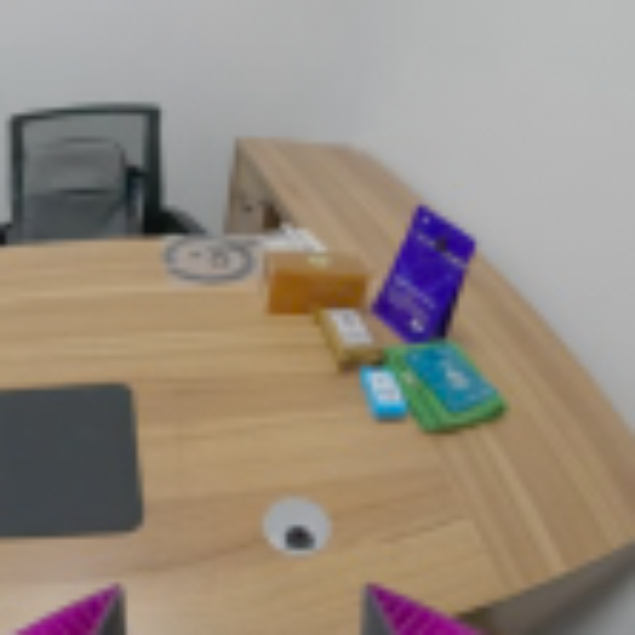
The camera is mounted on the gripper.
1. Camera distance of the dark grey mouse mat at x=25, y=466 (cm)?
44.4 cm.
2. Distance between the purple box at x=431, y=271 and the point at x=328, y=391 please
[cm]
25.6 cm.
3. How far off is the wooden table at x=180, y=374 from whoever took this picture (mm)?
617 mm.
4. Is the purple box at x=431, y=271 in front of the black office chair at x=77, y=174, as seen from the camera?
Yes.
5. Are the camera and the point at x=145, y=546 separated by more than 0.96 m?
No.
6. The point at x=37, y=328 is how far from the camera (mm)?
627 mm.
